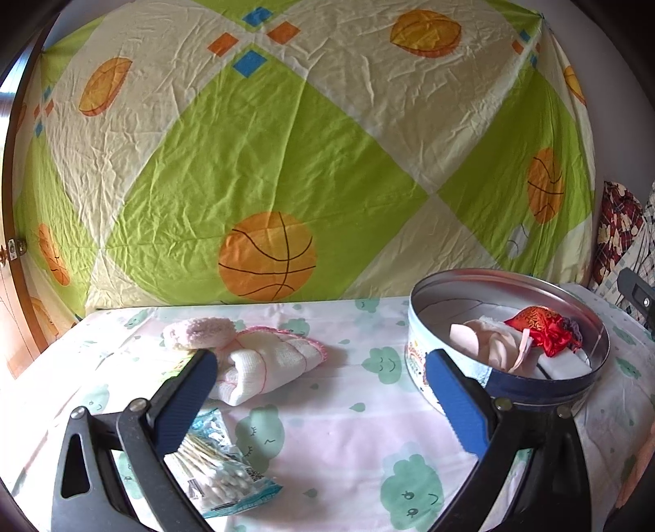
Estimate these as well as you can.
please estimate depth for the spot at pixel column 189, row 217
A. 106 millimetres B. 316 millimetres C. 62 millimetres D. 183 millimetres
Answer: B
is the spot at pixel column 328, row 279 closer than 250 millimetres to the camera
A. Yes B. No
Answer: B
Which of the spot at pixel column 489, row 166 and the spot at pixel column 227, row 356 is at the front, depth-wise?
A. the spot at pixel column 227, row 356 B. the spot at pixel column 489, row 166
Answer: A
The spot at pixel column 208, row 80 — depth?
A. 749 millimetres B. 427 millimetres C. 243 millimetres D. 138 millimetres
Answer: C
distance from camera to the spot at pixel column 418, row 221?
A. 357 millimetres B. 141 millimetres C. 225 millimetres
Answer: A
